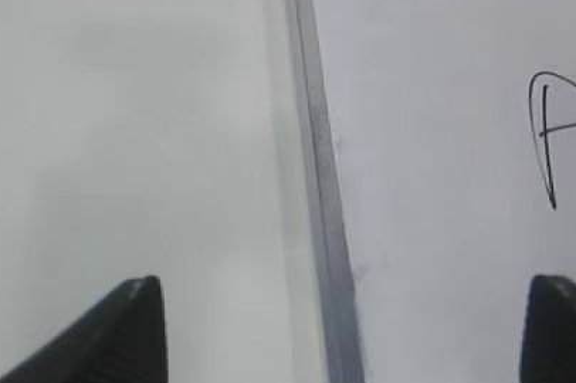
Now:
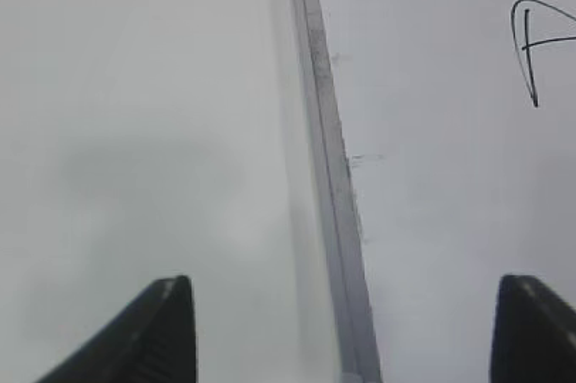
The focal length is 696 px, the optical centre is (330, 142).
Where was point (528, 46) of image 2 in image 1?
[546, 131]
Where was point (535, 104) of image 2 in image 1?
[552, 203]
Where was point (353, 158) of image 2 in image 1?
[358, 269]
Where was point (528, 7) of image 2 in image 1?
[547, 83]
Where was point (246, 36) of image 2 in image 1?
[243, 112]
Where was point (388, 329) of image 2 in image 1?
out of view
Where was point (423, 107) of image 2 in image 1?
[432, 206]
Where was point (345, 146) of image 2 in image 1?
[348, 254]
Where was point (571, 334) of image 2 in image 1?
on the gripper
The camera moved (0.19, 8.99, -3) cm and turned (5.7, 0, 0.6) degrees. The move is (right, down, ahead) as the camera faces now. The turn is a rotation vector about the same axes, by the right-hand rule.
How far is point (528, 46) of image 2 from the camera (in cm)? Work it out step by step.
Same point in image 1: (546, 131)
Lens distortion: small
Without the rotation = (546, 131) rotated by (-5.7, 0, -0.6) degrees = (547, 198)
Parallax in y = 198 - 46 = 152 px
Pixels from centre = 198 - 142 = 56 px
Depth = (focal length * move down - pixels from centre * move ahead) / parallax = (696 * 8.99 - 56 * (-3)) / 152 = (6257.04 - (-168)) / 152 = 6425.04 / 152 = 42.3 cm
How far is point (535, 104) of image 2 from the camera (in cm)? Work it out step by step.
Same point in image 1: (552, 203)
Lens distortion: small
Without the rotation = (552, 203) rotated by (-5.7, 0, -0.6) degrees = (556, 271)
Parallax in y = 271 - 104 = 167 px
Pixels from centre = 271 - 142 = 129 px
Depth = (focal length * move down - pixels from centre * move ahead) / parallax = (696 * 8.99 - 129 * (-3)) / 167 = (6257.04 - (-387)) / 167 = 6644.04 / 167 = 39.8 cm
